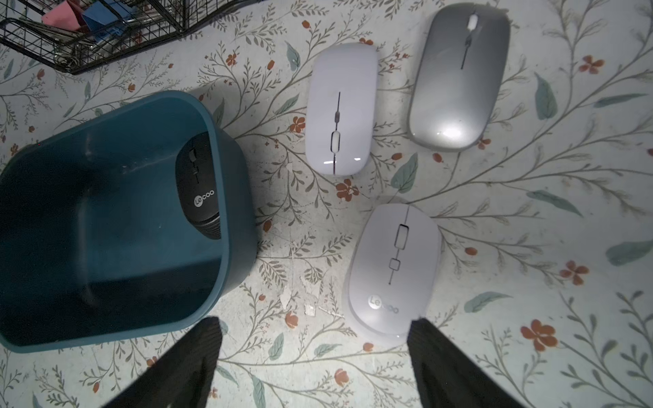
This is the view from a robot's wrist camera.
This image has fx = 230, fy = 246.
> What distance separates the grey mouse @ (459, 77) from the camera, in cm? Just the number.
16.8
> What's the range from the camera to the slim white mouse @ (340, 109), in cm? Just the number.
18.8
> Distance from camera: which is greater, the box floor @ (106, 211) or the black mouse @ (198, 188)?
box floor
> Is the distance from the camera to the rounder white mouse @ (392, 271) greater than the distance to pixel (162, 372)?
Yes
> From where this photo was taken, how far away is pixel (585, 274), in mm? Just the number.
158
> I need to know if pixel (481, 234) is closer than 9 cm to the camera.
No
